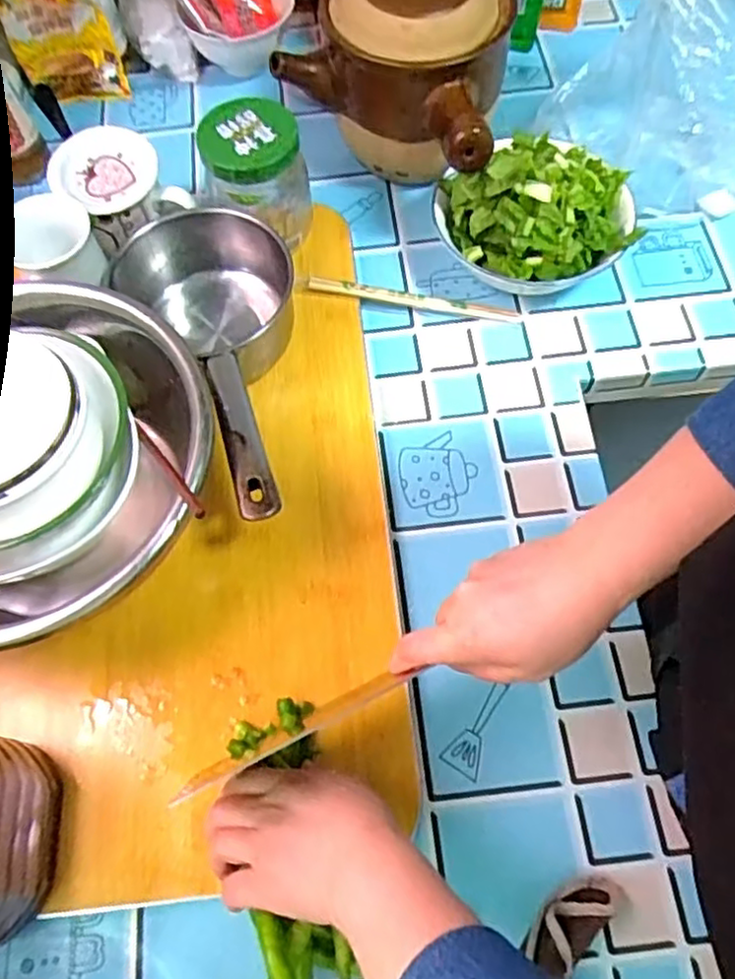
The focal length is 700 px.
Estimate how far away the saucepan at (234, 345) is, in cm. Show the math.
Endpoints: (128, 242), (281, 507)
Real size ~ 24.4 cm
Size in the image = sqrt((281 - 128)**2 + (507 - 242)**2) = 306 px
Distance = focal length * real size / size in the image = 700 * 24.4 / 306 = 55.8 cm
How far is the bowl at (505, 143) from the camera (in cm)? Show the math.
Endpoints: (432, 214), (636, 214)
Real size ~ 18.4 cm
Size in the image = 636 - 432 = 204 px
Distance = focal length * real size / size in the image = 700 * 18.4 / 204 = 63.1 cm
